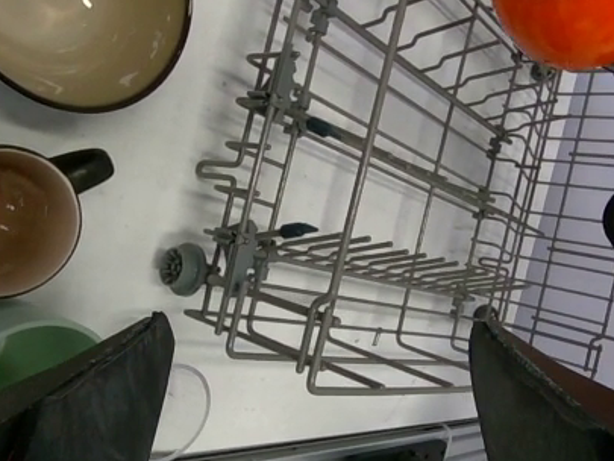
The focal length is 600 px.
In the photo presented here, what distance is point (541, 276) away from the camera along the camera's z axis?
0.87 meters

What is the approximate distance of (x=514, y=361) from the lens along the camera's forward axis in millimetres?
107

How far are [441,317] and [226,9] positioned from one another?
0.41 metres

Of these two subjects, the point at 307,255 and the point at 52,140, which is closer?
the point at 52,140

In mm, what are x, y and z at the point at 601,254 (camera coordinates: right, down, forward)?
(432, 34, 843)

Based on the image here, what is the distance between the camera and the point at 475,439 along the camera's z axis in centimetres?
84.9

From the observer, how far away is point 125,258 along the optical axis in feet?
1.32

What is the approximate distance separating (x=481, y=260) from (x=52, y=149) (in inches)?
20.03

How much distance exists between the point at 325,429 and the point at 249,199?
320mm

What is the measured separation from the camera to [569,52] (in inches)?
12.66

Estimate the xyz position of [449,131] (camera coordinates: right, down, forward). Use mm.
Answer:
(150, -104, 620)

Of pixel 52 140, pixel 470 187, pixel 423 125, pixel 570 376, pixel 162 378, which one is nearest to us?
pixel 570 376

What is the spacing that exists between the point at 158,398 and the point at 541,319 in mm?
756

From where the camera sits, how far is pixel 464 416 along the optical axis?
0.81m

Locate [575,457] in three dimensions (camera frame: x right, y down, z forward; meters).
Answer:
(0.037, 0.031, 0.077)

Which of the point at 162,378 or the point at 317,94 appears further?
the point at 317,94

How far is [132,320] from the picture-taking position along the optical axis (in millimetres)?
415

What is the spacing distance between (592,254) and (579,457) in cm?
85.9

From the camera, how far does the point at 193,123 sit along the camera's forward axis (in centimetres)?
42.3

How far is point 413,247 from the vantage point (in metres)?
0.63

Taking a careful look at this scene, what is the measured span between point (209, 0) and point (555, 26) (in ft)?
0.75

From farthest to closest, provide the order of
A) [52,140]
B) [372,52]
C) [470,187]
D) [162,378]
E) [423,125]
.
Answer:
[470,187] → [423,125] → [372,52] → [52,140] → [162,378]
